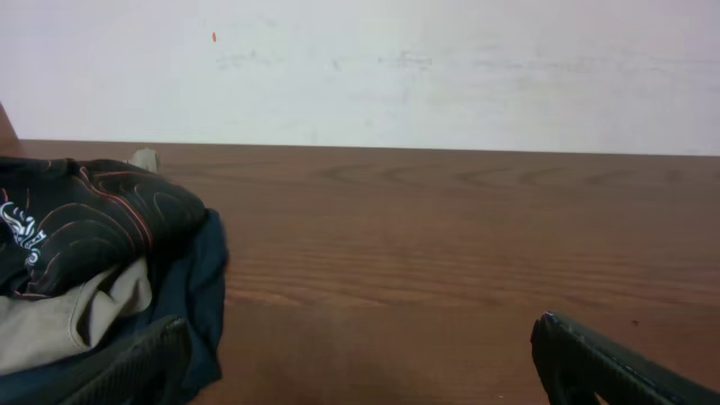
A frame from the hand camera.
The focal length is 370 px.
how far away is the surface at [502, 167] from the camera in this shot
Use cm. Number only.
57.2
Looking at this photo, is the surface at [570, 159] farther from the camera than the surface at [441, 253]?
yes
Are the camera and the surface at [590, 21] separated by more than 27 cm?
yes
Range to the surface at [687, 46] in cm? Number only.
54.5
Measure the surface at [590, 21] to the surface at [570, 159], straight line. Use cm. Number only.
20.9
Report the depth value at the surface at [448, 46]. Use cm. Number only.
54.4
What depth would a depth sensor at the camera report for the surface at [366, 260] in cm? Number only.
37.3
